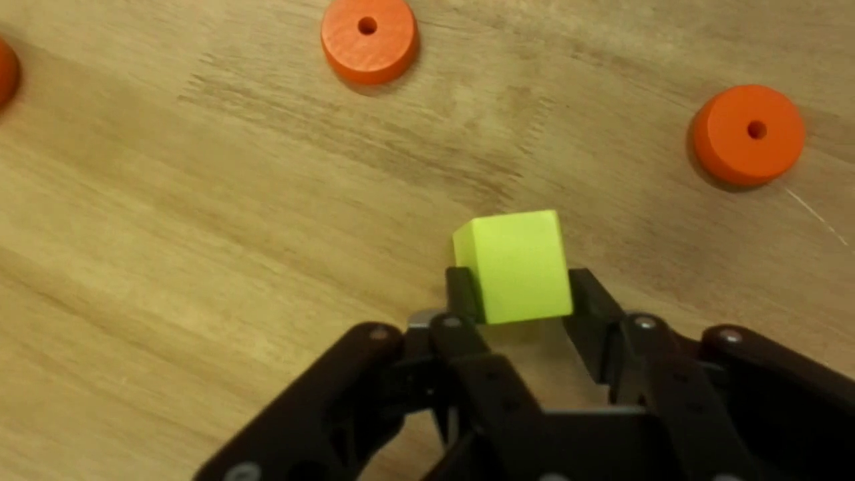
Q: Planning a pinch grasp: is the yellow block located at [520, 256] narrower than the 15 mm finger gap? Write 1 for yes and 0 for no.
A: 0
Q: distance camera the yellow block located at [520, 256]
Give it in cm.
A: 15.4
